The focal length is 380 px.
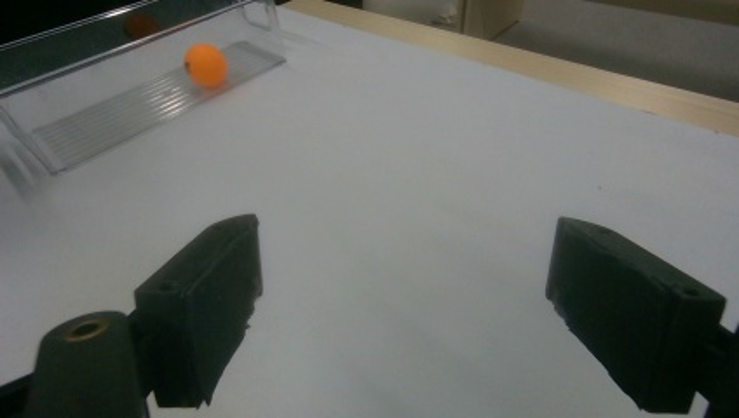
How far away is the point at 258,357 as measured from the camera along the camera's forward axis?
19.8 cm

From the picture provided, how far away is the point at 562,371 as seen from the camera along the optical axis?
0.182 metres

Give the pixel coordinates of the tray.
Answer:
(112, 108)

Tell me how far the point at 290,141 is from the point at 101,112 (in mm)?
211

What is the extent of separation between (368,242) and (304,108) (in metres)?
0.175

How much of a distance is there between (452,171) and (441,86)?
0.410 ft

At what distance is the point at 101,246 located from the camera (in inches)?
10.15

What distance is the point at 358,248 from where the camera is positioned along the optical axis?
24.1cm

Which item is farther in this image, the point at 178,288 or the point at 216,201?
the point at 216,201

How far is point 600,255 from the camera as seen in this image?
7.9 cm

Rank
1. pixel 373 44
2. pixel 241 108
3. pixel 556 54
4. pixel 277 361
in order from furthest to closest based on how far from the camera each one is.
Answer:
pixel 556 54 → pixel 373 44 → pixel 241 108 → pixel 277 361

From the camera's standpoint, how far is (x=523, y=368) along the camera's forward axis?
0.603 feet

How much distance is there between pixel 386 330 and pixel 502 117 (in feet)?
0.713

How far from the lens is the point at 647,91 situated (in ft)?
1.208

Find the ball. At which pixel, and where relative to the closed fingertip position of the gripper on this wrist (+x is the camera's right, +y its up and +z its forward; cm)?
[208,65], offset (-16.6, 14.7, 25.7)

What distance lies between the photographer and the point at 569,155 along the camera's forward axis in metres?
0.286

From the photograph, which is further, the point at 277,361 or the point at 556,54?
the point at 556,54

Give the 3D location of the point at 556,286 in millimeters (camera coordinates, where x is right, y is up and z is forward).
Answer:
(47, -19, 94)

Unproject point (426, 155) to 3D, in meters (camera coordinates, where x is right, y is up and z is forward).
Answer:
(0.045, 0.042, 0.298)
